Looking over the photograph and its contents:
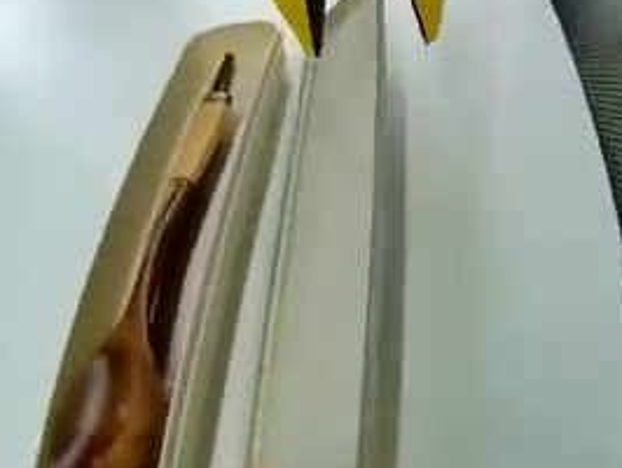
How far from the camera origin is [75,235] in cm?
21.8

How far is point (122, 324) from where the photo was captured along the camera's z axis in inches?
6.39

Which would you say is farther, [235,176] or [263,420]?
[235,176]

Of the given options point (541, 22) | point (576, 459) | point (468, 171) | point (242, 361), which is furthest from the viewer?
point (541, 22)

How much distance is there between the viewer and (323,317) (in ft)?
0.46

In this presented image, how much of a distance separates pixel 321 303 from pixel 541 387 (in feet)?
0.25

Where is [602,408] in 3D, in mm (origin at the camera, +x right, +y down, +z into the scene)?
(92, 56, 131)

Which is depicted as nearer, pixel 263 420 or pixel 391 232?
pixel 263 420

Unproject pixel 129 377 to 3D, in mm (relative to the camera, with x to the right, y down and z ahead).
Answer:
(-59, 45, 147)

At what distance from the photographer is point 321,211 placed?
16.7 centimetres

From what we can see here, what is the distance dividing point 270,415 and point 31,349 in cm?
12.2

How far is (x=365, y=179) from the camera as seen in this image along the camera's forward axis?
0.16m

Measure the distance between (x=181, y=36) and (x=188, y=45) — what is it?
63mm

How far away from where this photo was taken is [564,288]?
0.511ft

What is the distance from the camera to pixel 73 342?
0.520 ft

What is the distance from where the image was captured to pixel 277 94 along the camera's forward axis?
22.6 centimetres

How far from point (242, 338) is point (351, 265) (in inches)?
2.12

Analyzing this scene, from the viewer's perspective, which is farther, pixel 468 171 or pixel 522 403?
pixel 468 171

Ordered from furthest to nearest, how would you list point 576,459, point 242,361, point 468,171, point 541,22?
1. point 541,22
2. point 468,171
3. point 242,361
4. point 576,459

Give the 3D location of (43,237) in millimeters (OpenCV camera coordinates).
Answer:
(-134, 1, 222)

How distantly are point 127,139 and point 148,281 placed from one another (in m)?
0.11

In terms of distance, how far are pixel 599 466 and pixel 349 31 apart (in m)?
0.20

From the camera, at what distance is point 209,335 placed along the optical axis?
6.51 inches
